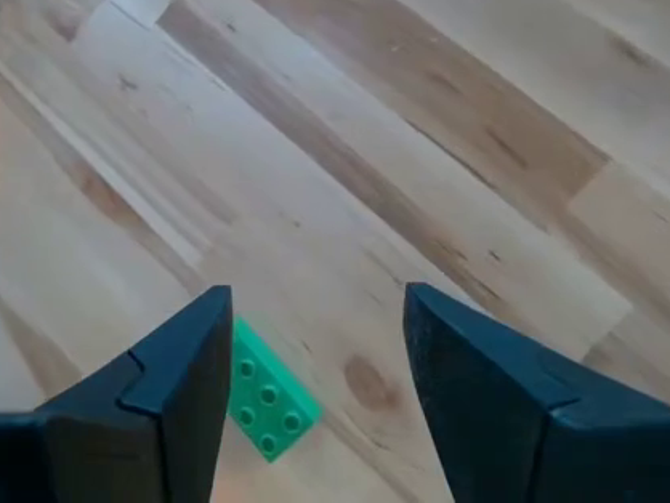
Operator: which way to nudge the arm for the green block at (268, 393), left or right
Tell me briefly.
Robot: The green block at (268, 393)? left.
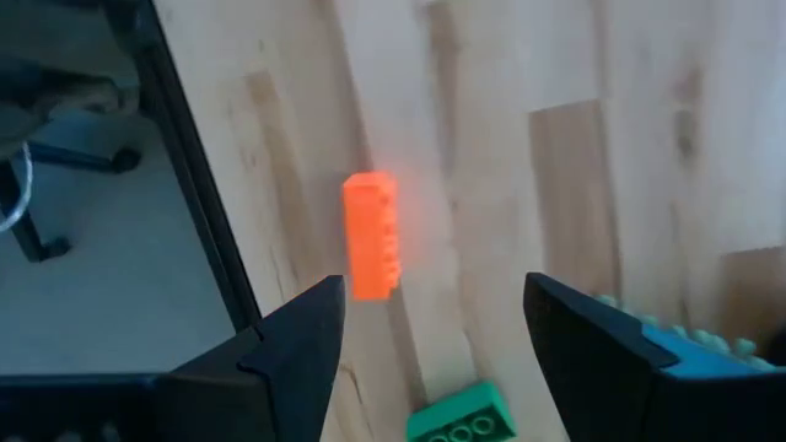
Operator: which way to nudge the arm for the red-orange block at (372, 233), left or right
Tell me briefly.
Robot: The red-orange block at (372, 233)? left.
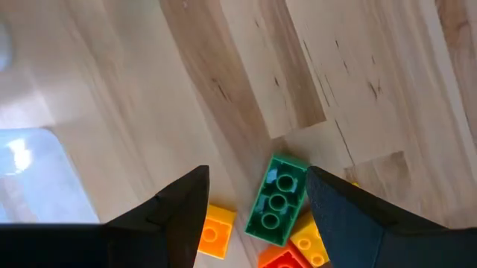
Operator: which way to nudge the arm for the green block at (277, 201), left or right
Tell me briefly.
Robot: The green block at (277, 201)? right.
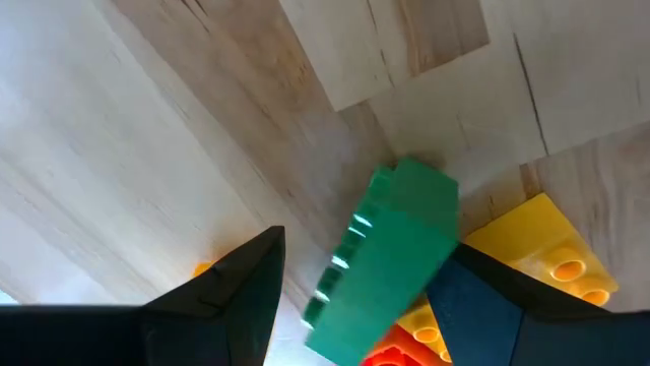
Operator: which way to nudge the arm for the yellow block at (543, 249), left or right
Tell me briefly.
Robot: The yellow block at (543, 249)? right.
